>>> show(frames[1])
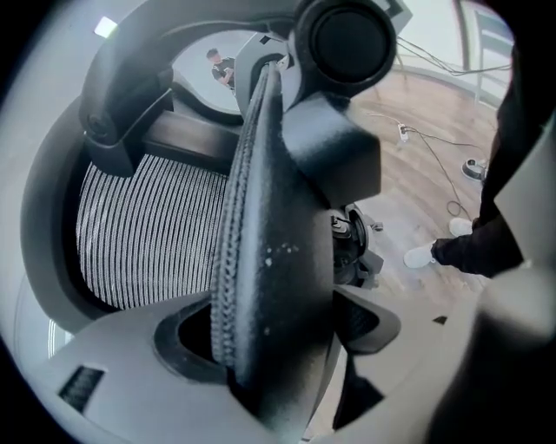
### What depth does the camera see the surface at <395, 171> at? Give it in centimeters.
72.4 cm

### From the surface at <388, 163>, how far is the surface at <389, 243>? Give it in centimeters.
59.4 cm

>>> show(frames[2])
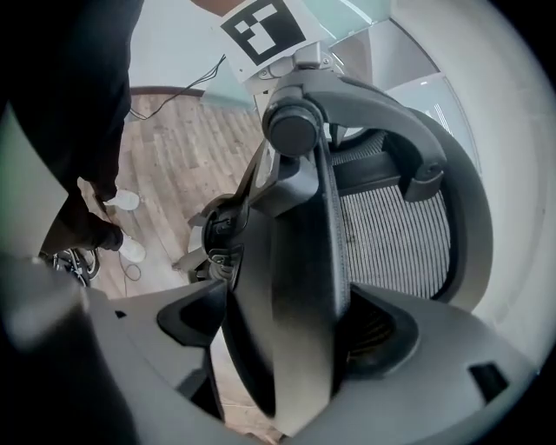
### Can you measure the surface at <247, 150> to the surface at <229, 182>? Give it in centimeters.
54.7 cm

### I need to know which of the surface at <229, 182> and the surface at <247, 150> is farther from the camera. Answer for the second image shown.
the surface at <247, 150>

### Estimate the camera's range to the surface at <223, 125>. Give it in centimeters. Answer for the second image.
122.2 cm

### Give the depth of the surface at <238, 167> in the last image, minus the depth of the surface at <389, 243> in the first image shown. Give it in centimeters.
57.7 cm

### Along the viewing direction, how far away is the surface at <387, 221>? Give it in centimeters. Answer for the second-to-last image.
73.3 cm

